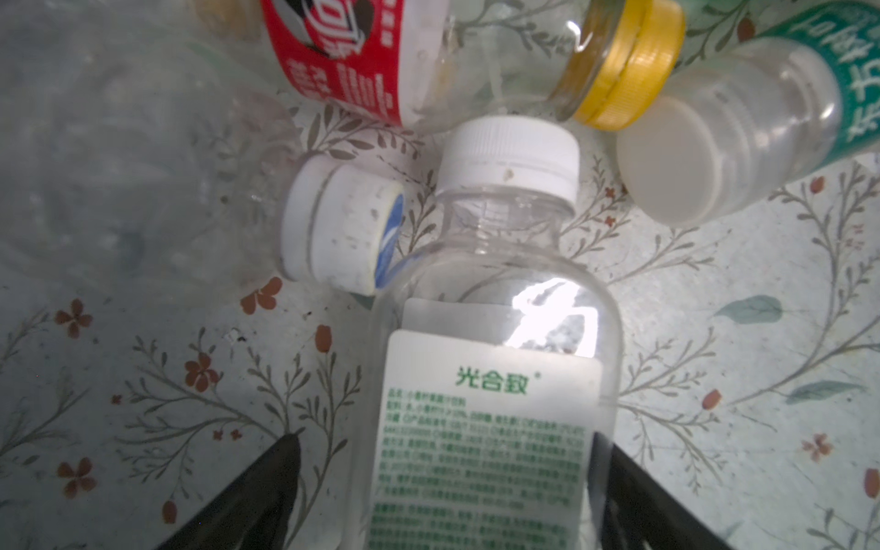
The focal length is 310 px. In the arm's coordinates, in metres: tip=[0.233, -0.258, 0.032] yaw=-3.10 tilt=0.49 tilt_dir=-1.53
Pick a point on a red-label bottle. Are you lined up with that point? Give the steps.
Red-label bottle: pixel (343, 52)
Where the gripper would land: (438, 454)
Error right in the image ~ -0.022 m
Error up in the image ~ 0.097 m
Image right, in the arm's axes = (cos(yaw), sin(yaw)) = (cos(-3.10), sin(-3.10)) = (-0.999, -0.042)
Image up, in the arm's axes = (-sin(yaw), cos(yaw)) = (0.042, -0.999)
Move = error right * image right + error up * image up = -0.022 * (-0.999, -0.042) + 0.097 * (0.042, -0.999) = (0.026, -0.096) m
Goal = tip + move = (0.233, -0.258) + (0.026, -0.096) = (0.259, -0.354) m
Length of the move = sqrt(0.026**2 + (-0.096)**2) = 0.099 m
Lined up (within 0.02 m)? 0.099 >= 0.02, so no
